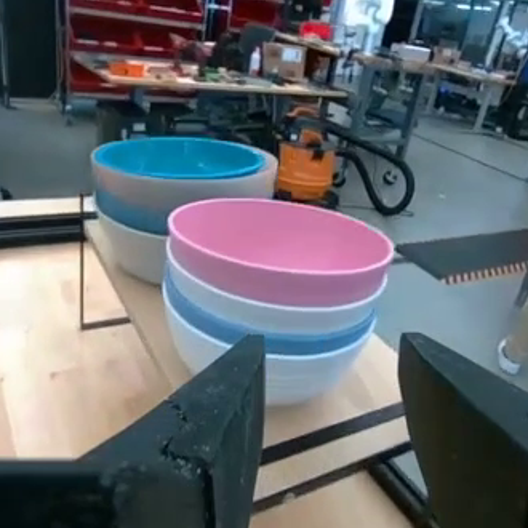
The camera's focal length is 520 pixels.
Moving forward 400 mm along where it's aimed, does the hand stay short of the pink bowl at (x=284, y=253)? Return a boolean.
false
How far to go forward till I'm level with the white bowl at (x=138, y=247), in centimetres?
Roughly 31.9 cm ahead of the tips.
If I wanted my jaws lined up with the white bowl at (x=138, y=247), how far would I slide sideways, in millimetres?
Maybe 134 mm to the left.
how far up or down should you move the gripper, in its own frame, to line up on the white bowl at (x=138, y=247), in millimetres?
The gripper should go 83 mm down.
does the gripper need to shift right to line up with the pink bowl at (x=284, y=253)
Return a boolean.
false
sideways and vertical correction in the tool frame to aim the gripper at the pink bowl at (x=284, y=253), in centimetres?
The gripper should go 1.0 cm to the left and 7.8 cm down.
